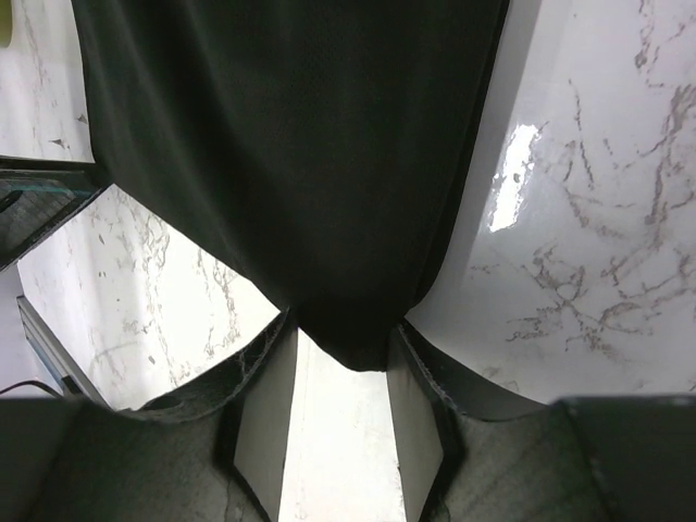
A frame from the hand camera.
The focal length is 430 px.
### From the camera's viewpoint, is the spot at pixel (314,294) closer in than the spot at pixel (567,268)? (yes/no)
no

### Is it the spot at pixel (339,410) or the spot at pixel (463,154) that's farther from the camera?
spot at pixel (339,410)

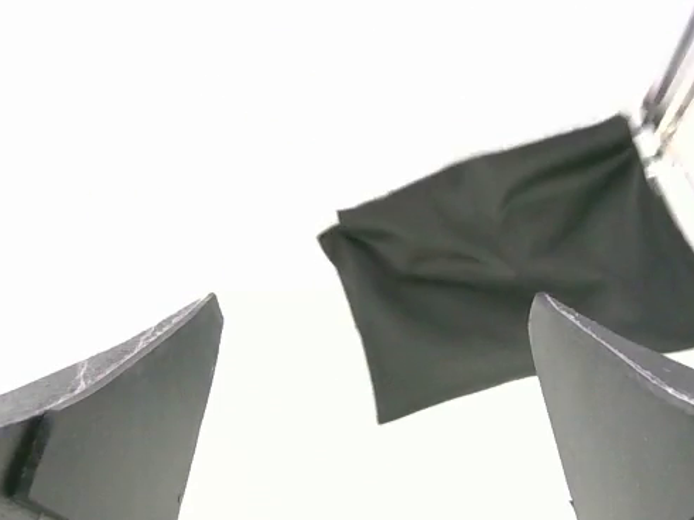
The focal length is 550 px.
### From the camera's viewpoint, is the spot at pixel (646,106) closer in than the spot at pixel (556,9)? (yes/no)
no

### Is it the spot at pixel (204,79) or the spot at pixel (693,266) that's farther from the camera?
spot at pixel (693,266)

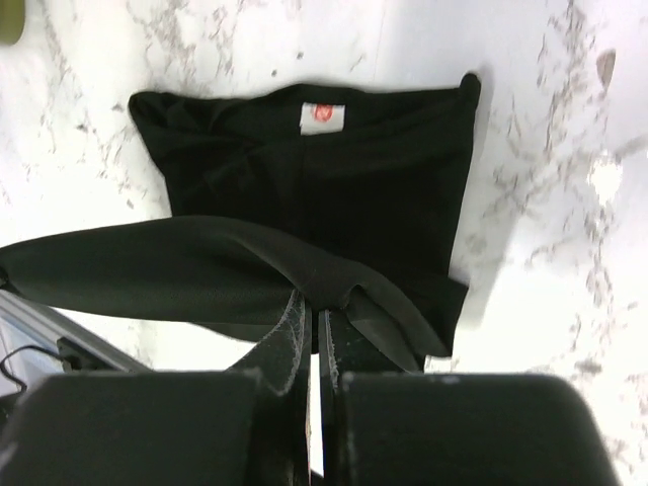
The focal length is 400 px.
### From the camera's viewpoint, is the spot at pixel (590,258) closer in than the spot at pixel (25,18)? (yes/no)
yes

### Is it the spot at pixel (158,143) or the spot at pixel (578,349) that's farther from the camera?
spot at pixel (158,143)

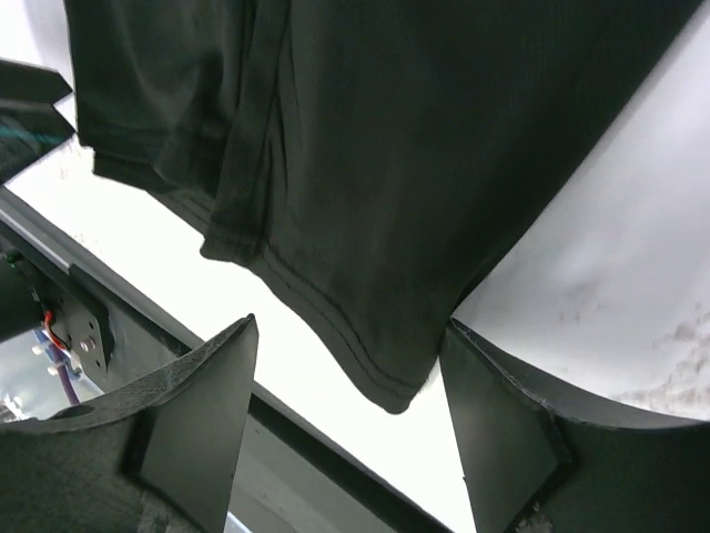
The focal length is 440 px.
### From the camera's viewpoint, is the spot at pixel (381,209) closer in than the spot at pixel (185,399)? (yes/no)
no

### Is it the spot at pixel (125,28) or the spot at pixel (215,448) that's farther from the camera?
spot at pixel (125,28)

